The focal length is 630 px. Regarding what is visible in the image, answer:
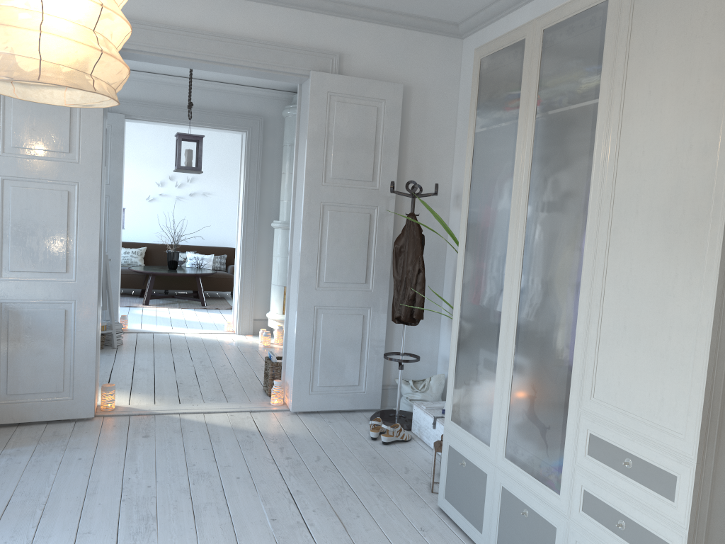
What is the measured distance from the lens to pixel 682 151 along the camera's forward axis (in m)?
1.73

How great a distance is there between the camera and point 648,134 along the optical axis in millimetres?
1846

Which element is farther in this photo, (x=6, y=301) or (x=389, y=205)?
(x=389, y=205)

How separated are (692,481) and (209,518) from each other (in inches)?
78.8

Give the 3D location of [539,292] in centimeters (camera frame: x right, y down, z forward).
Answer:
(125, 6, 445)

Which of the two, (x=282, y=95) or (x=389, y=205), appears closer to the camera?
(x=389, y=205)

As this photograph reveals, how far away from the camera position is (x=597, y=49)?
183 inches

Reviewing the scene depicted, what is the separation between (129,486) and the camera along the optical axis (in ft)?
10.1

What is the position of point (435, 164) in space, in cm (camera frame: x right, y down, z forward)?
(53, -87, 462)

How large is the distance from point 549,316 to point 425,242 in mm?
1032

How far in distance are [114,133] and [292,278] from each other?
330cm

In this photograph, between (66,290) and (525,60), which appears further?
(66,290)

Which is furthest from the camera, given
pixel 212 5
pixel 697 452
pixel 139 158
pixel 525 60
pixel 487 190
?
pixel 139 158

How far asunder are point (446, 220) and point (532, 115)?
2.29 m

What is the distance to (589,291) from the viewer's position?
2064 millimetres

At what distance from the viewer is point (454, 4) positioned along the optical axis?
410 cm

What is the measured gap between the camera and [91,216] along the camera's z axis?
12.6 ft

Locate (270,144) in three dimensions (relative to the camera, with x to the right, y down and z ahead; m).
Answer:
(-1.06, -1.59, 7.22)

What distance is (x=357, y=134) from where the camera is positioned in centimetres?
433

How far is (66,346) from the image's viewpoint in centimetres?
387

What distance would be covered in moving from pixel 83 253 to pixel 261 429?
1.56m

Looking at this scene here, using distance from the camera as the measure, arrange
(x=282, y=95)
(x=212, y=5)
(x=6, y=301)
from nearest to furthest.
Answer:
1. (x=6, y=301)
2. (x=212, y=5)
3. (x=282, y=95)

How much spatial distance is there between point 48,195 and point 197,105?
351 cm
